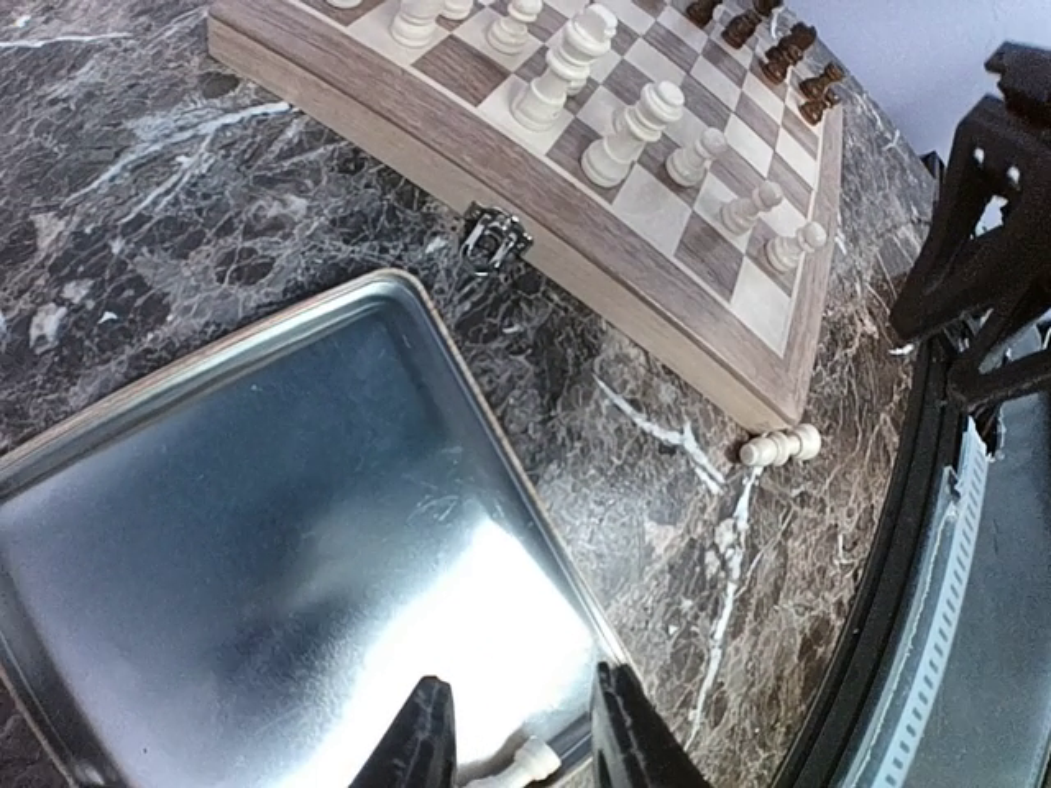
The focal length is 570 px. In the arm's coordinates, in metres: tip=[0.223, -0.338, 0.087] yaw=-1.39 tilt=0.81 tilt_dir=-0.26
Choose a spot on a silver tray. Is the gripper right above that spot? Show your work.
Silver tray: pixel (293, 526)
Going straight down, the gripper lands at: (422, 642)
Offset right in the image ~ -0.038 m
Offset up in the image ~ 0.034 m
Image right, in the arm's axes = (cos(yaw), sin(yaw)) = (cos(-1.39), sin(-1.39)) = (0.180, -0.984)
Image up, in the arm's axes = (-sin(yaw), cos(yaw)) = (0.984, 0.180)
Move = offset right * image right + offset up * image up = -0.038 * (0.180, -0.984) + 0.034 * (0.984, 0.180) = (0.027, 0.044) m
New position = tip + move = (0.223, -0.338) + (0.027, 0.044) = (0.250, -0.294) m
Distance to move = sqrt(0.027**2 + 0.044**2) = 0.052 m
Lined up (within 0.02 m)? 0.052 >= 0.02, so no
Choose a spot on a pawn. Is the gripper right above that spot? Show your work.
Pawn: pixel (739, 214)
Going straight down, the gripper lands at: (422, 642)
Offset right in the image ~ 0.121 m
Offset up in the image ~ 0.160 m
Image right, in the arm's axes = (cos(yaw), sin(yaw)) = (cos(-1.39), sin(-1.39)) = (0.180, -0.984)
Image up, in the arm's axes = (-sin(yaw), cos(yaw)) = (0.984, 0.180)
Move = offset right * image right + offset up * image up = 0.121 * (0.180, -0.984) + 0.160 * (0.984, 0.180) = (0.179, -0.090) m
New position = tip + move = (0.223, -0.338) + (0.179, -0.090) = (0.402, -0.428) m
Distance to move = sqrt(0.179**2 + (-0.090)**2) = 0.200 m
Lined up (within 0.02 m)? 0.200 >= 0.02, so no
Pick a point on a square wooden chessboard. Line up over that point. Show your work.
Square wooden chessboard: pixel (641, 250)
Going straight down, the gripper lands at: (422, 642)
Offset right in the image ~ 0.071 m
Offset up in the image ~ 0.133 m
Image right, in the arm's axes = (cos(yaw), sin(yaw)) = (cos(-1.39), sin(-1.39)) = (0.180, -0.984)
Image up, in the arm's axes = (-sin(yaw), cos(yaw)) = (0.984, 0.180)
Move = offset right * image right + offset up * image up = 0.071 * (0.180, -0.984) + 0.133 * (0.984, 0.180) = (0.144, -0.046) m
New position = tip + move = (0.223, -0.338) + (0.144, -0.046) = (0.367, -0.384) m
Distance to move = sqrt(0.144**2 + (-0.046)**2) = 0.151 m
Lined up to begin with (within 0.02 m)? 0.151 >= 0.02, so no
